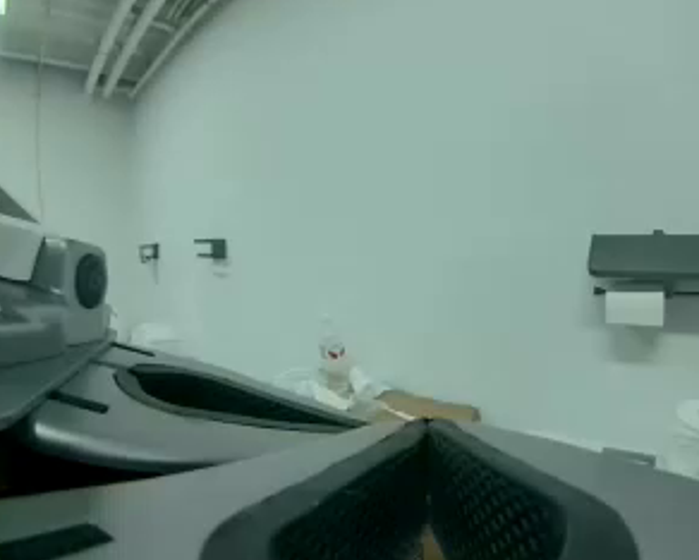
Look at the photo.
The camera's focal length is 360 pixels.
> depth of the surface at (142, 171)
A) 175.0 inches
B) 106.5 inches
B
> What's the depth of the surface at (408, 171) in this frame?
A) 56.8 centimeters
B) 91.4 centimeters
B
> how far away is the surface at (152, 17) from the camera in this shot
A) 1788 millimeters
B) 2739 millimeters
A
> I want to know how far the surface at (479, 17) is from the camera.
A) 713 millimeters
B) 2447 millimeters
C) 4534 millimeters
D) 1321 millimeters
A
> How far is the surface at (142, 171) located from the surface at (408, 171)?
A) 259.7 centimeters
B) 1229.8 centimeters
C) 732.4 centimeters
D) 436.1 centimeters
A
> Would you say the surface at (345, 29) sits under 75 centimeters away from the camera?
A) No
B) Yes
A
